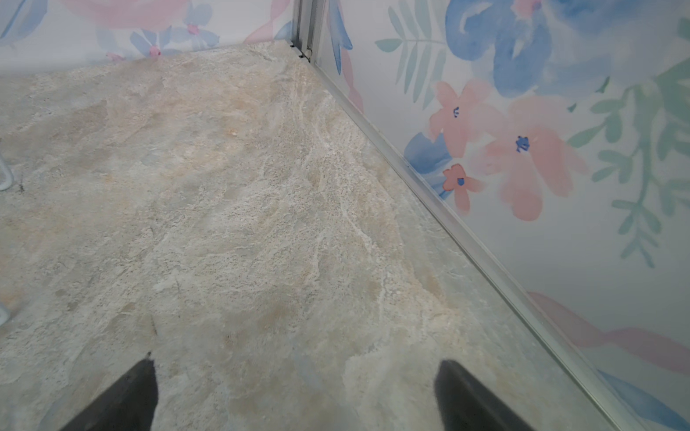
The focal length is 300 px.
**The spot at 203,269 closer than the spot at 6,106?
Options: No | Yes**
Yes

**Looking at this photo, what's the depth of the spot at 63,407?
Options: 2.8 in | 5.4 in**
5.4 in

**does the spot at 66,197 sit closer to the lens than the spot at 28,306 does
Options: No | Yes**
No

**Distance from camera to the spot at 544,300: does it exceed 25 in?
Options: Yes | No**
No

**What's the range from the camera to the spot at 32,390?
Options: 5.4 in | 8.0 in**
5.4 in

